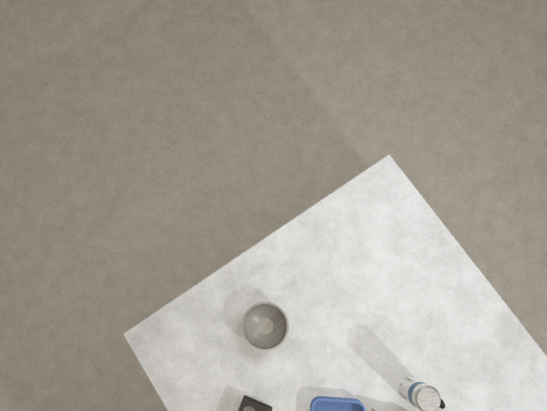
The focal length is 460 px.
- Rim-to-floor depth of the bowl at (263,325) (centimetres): 3
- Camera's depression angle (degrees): 77
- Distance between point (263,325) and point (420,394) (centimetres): 37
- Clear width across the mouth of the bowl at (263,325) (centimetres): 10
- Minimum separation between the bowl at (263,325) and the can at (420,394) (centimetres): 28
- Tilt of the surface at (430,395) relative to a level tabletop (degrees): 0
